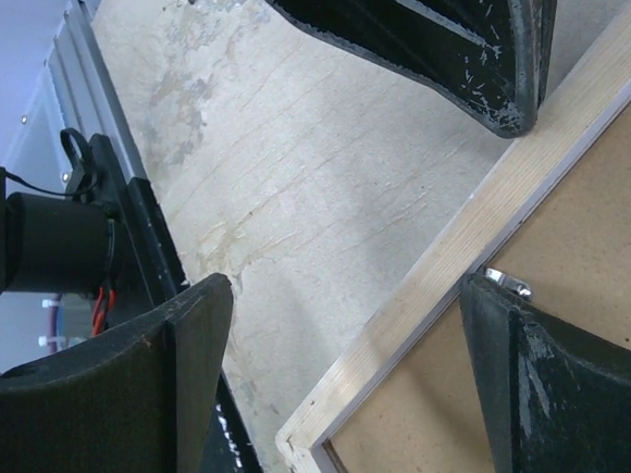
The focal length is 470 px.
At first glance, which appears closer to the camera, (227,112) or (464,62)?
(464,62)

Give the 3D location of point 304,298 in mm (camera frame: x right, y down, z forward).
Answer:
(-5, 28, 217)

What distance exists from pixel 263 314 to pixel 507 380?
0.148m

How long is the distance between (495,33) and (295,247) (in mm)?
141

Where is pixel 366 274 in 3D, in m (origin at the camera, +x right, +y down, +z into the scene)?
(0.021, 0.016, 0.194)

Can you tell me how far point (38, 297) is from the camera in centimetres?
43.9

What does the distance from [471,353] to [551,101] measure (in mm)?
77

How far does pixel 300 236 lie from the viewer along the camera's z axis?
0.734 feet

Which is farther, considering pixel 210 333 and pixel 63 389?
pixel 210 333

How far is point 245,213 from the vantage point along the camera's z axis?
256 millimetres

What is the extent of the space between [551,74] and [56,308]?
0.392 m

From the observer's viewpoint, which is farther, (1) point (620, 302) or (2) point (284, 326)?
(2) point (284, 326)

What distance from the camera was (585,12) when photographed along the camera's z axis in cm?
14.3

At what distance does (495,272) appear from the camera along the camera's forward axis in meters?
0.144

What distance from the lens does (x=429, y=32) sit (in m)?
0.116

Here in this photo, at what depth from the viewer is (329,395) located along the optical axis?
0.578ft

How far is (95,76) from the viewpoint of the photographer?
42.5cm

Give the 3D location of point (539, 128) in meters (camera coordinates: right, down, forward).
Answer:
(0.065, -0.031, 0.132)

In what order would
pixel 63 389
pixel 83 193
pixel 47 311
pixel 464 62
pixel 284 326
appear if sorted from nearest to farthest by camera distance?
pixel 63 389 < pixel 464 62 < pixel 284 326 < pixel 83 193 < pixel 47 311

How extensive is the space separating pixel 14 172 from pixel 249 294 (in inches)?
17.05

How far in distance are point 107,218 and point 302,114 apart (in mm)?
171

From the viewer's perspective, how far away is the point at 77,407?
69 millimetres

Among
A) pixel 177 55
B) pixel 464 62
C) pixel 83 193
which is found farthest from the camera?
pixel 83 193
